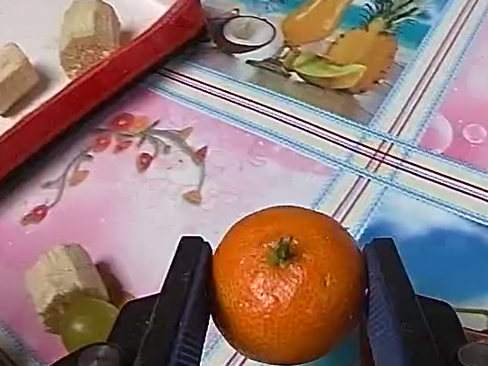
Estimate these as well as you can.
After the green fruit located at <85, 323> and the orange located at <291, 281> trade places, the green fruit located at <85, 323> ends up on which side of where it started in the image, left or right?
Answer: right
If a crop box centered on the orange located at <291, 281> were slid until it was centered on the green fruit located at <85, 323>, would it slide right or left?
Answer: left
